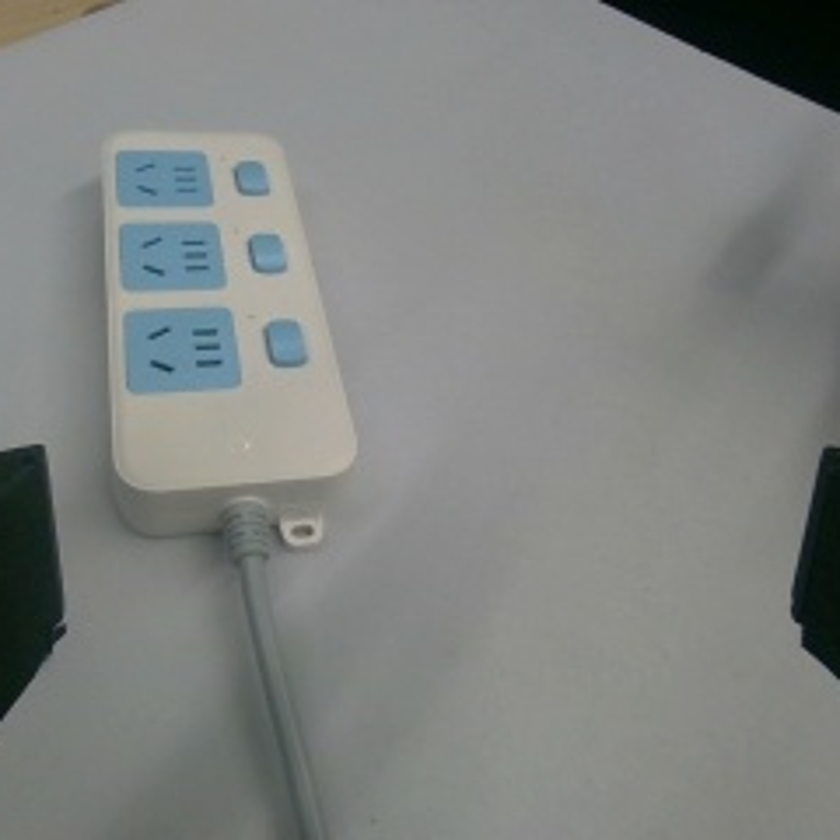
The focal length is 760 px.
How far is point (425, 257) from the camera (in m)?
0.328
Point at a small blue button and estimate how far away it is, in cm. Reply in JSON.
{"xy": [281, 334], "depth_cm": 24.8}
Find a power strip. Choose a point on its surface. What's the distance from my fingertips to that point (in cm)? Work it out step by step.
Where the fingertips would meet: at (421, 470), depth ≈ 11.4 cm
Power strip: at (229, 418), depth ≈ 22.7 cm
Ahead = object depth − fingertip depth = 22.7 − 11.4 = 11.3 cm
Right of the fingertips ≈ -4.8 cm
Down from the fingertips ≈ -0.8 cm
Total distance = √(ahead² + right² + down²) = √(11.3² + (-4.8)² + (-0.8)²) = 12.3 cm
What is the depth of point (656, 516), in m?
0.269
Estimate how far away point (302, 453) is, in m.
0.225
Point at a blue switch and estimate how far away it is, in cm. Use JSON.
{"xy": [250, 176], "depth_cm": 29.0}
